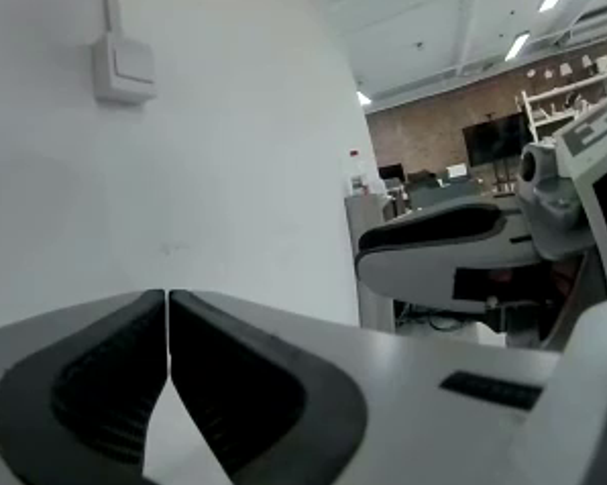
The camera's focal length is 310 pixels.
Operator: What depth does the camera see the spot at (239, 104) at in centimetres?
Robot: 59.5cm
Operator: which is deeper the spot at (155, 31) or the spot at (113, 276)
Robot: the spot at (155, 31)
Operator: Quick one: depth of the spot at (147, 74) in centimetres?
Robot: 31.5cm
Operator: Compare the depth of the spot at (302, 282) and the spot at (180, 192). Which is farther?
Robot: the spot at (302, 282)
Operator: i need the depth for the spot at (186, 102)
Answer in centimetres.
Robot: 44.2cm
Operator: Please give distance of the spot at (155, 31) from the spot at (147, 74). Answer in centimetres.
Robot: 13.9cm
